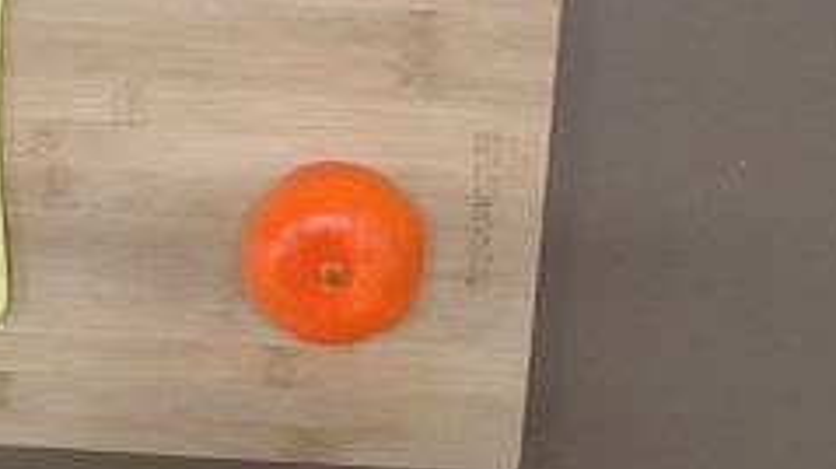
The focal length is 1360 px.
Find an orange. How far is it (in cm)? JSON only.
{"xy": [334, 239], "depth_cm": 52.8}
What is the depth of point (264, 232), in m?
0.54
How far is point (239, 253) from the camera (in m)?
0.59
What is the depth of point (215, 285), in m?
0.59
